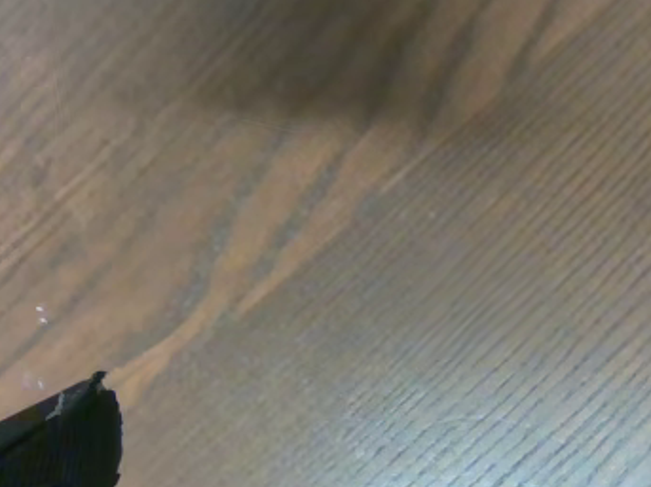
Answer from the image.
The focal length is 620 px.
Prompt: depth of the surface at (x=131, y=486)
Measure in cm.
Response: approx. 26.1 cm

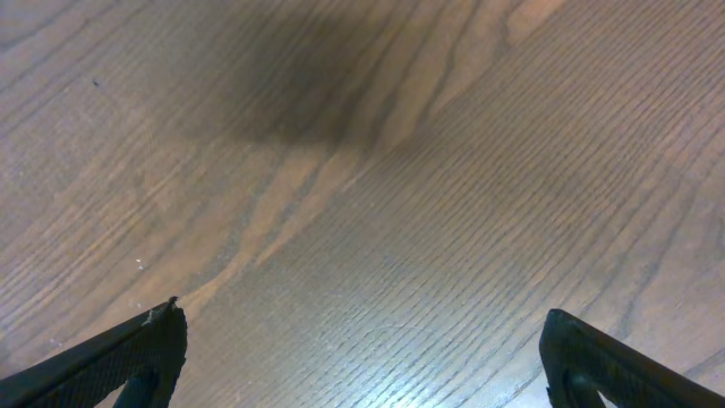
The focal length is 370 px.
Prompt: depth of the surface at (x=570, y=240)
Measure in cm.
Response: approx. 22.7 cm

